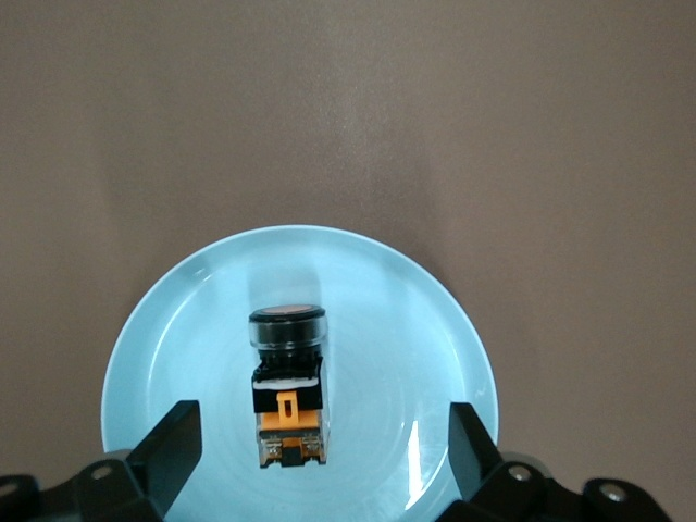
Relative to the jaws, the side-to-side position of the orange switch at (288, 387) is 16 mm to the left.
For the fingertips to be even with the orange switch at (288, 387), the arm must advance 15 mm.
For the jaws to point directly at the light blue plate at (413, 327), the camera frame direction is up.
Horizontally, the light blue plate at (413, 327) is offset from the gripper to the right.
